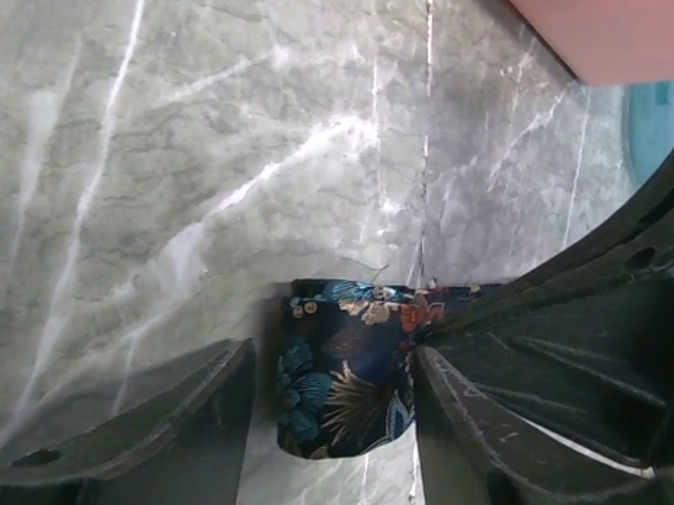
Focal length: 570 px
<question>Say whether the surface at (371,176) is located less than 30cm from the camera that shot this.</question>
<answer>yes</answer>
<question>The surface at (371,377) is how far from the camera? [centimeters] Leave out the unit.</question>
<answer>15.1</answer>
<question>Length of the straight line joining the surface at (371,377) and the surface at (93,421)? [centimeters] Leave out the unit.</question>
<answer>6.8</answer>
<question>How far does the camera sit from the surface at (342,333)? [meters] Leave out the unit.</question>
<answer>0.150</answer>
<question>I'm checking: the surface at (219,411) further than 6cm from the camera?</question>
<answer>yes</answer>
